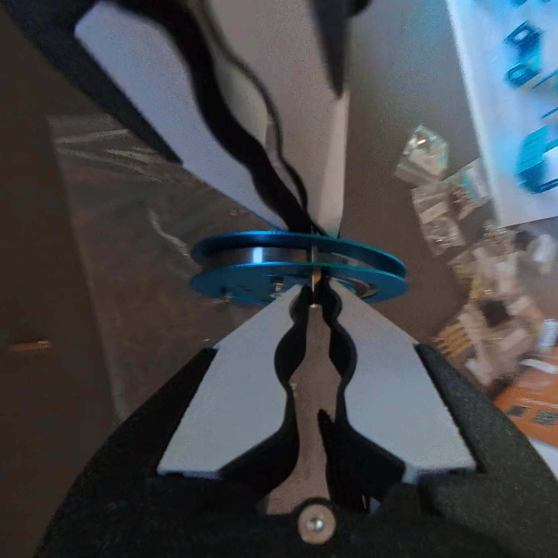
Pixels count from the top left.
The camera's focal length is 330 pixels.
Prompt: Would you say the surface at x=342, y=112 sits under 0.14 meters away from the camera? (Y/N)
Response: Y

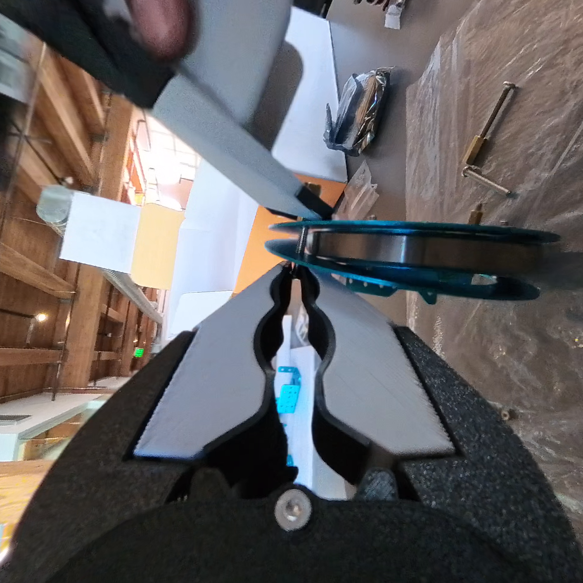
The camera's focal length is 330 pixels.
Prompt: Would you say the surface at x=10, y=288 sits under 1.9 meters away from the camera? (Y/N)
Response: N

